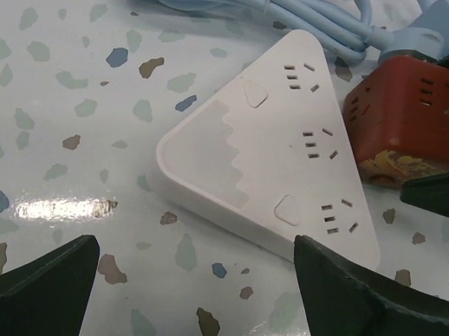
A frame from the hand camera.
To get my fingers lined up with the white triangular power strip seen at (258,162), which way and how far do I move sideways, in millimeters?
right 32
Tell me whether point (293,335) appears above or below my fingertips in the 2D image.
below
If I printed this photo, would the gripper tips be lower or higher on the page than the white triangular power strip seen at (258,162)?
lower
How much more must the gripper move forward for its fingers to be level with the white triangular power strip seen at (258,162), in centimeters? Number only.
4.4
